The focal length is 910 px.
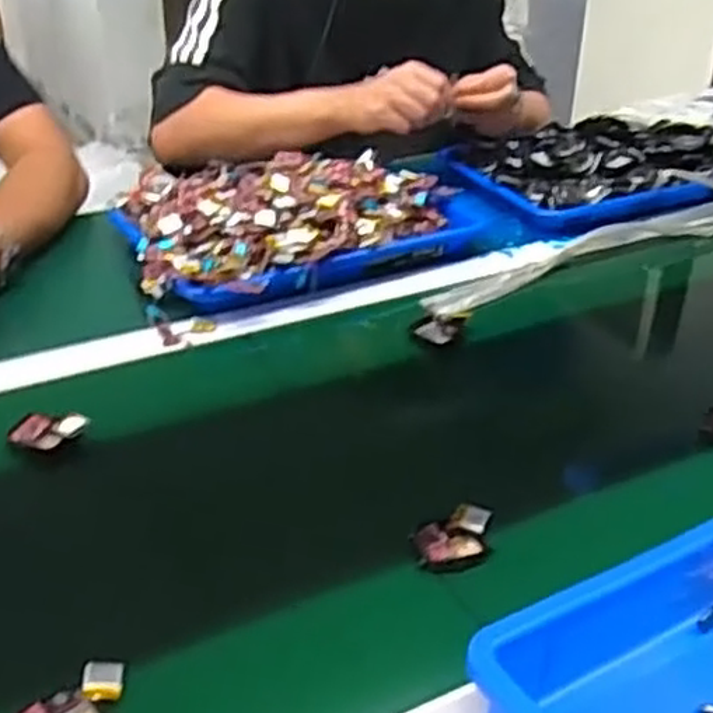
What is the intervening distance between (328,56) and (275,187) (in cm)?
33.6

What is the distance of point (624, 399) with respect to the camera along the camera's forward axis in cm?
229.5

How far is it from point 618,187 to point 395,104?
0.867 feet

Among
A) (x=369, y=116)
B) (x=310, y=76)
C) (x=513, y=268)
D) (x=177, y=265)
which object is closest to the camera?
(x=177, y=265)

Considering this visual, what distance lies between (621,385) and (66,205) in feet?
5.480

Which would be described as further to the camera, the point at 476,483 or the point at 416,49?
the point at 476,483

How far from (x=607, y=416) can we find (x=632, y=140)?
1.310 m

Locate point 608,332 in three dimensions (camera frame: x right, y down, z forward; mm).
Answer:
(655, -62, 2359)

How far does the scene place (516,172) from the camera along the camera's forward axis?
3.424ft

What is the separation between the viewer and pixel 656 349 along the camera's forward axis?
230.8cm

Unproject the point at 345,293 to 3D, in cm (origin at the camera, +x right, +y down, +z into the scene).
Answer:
(-1.0, -5.8, 84.3)

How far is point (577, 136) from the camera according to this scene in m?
1.099

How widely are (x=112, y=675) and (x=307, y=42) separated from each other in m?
0.870

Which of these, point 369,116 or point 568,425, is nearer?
point 369,116

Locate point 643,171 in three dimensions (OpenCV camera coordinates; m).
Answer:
(0.325, -0.209, 1.029)

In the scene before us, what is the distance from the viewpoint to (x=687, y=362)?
7.462ft

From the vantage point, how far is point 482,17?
128.0cm

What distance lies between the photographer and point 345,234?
0.875 meters

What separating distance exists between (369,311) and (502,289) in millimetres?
128

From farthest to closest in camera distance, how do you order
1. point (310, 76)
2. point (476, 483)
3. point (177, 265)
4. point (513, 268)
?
point (476, 483) → point (310, 76) → point (513, 268) → point (177, 265)

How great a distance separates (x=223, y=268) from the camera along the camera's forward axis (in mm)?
817

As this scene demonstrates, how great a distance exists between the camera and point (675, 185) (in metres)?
1.022

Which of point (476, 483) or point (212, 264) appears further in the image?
point (476, 483)
